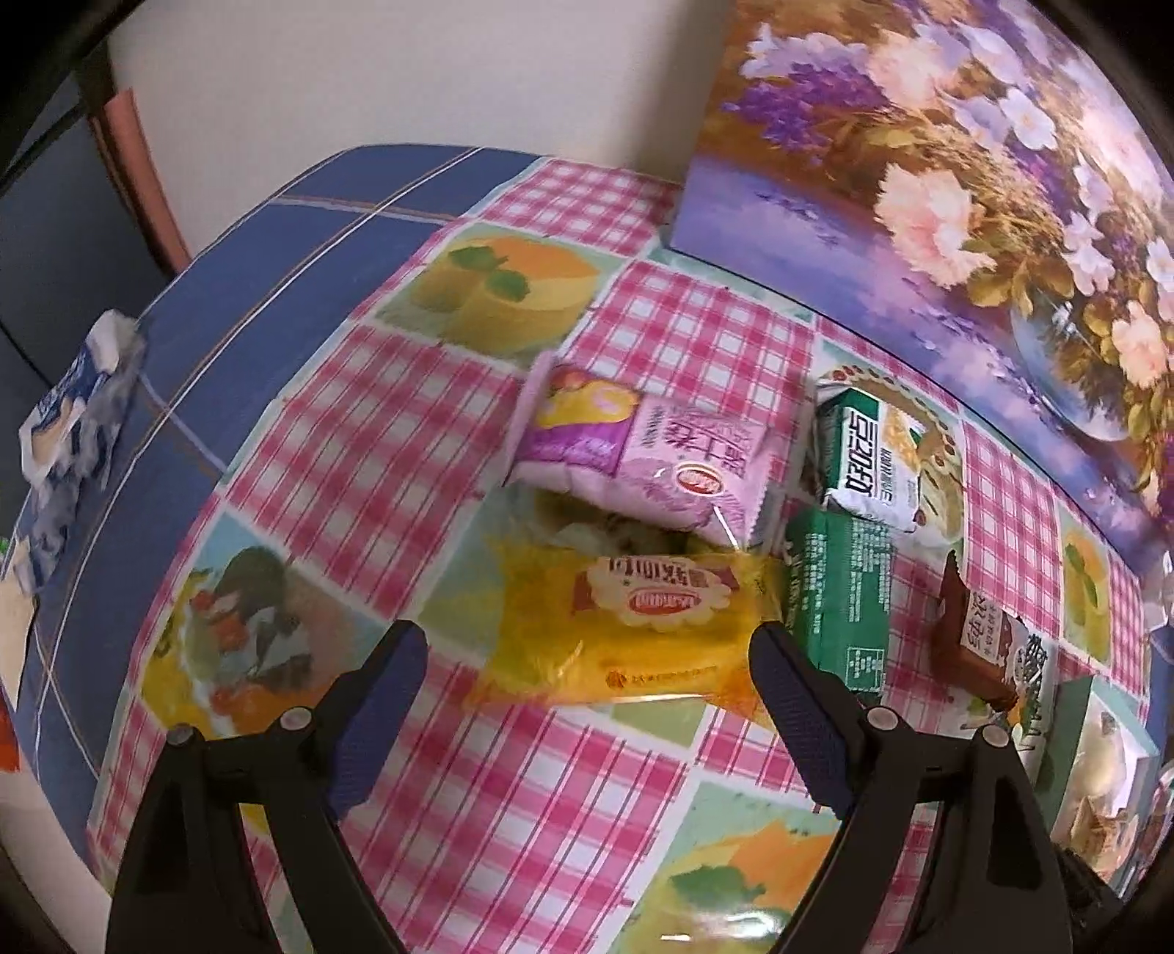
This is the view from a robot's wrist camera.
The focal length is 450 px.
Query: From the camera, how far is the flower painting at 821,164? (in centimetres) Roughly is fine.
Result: Roughly 18 cm.
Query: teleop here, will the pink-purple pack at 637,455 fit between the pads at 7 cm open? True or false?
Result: True.
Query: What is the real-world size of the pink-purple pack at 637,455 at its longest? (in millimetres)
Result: Roughly 103 mm.
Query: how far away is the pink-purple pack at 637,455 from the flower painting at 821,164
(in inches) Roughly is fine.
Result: Roughly 9 in.
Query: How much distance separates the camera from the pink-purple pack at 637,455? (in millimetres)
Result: Roughly 158 mm.
